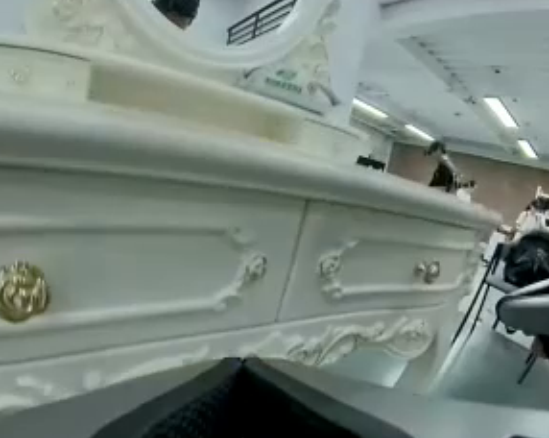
Which has the lower depth value, the drawers at [18, 287] or the spot at [465, 229]? Reply in plain English. If it isn't there, say n/a.
Answer:
Closer: the drawers at [18, 287]
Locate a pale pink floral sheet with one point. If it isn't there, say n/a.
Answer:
n/a
Please determine whether the spot at [252, 100] is closer to the camera than the spot at [484, 196]. (yes/no)
Answer:
Yes.
Which sits closer to the camera, the spot at [125, 264] or the spot at [453, 225], in this frame? Reply in plain English.
Answer:
The closer one is the spot at [125, 264].
